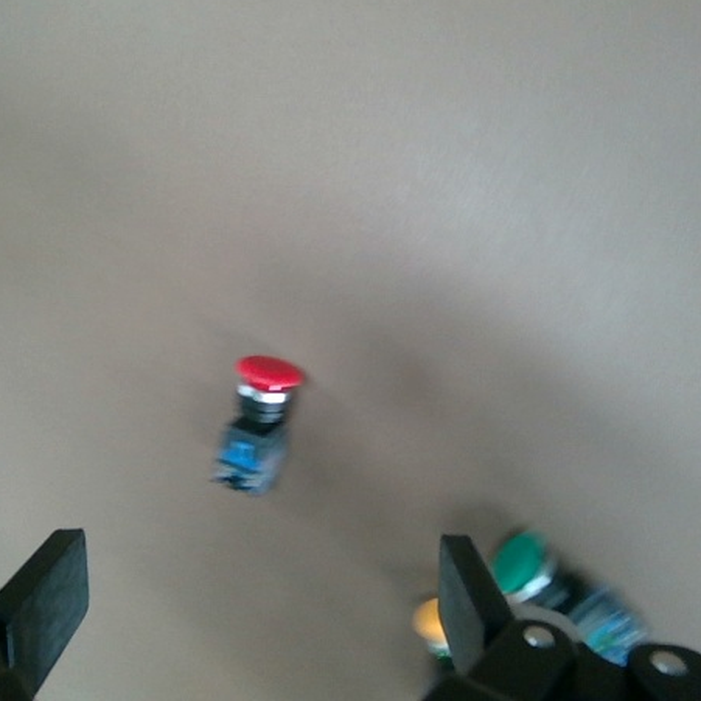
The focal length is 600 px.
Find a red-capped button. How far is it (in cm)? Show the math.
Location: (268, 373)
Edges: (240, 373), (302, 373)
Apparent span = 302 - 240 = 62 px
Physical span: about 3.8 cm
Distance from the camera = focal length * physical span / apparent span = 600 * 3.8 / 62 = 36.8 cm
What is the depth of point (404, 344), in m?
0.355
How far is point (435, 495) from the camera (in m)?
0.358
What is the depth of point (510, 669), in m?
0.097
